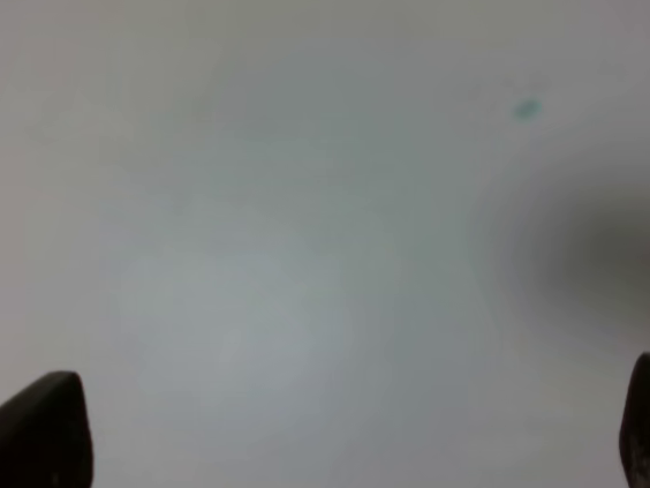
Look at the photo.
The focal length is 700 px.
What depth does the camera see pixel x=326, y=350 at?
29.9 cm

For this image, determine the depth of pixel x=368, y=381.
29.4 cm

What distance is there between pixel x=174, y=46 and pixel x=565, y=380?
21.7 cm

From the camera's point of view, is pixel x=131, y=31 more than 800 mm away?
no

